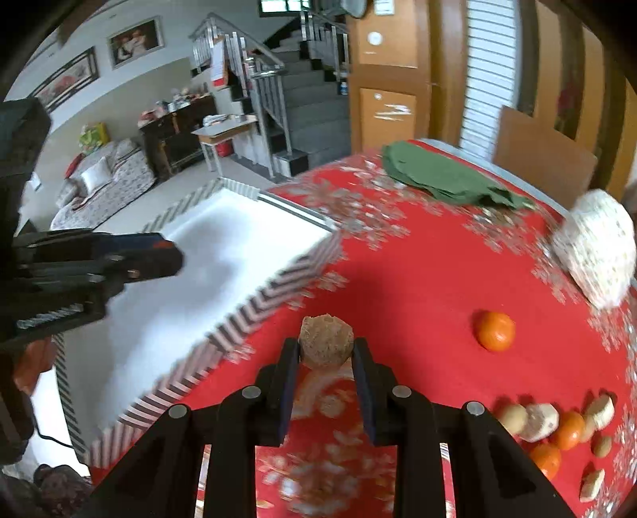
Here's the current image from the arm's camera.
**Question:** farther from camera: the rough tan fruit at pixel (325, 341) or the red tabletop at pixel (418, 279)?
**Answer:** red tabletop

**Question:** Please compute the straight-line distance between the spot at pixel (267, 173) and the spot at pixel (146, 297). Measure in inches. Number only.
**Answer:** 83.7

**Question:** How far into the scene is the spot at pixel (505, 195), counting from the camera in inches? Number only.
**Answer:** 10.4

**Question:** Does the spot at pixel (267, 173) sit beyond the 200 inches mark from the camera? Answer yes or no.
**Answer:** No.

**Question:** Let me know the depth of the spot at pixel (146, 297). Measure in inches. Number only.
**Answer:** 9.0

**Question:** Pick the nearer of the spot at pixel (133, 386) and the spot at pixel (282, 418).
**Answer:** spot at pixel (282, 418)

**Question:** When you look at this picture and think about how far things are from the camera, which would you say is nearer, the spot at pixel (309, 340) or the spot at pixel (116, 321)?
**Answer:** spot at pixel (309, 340)

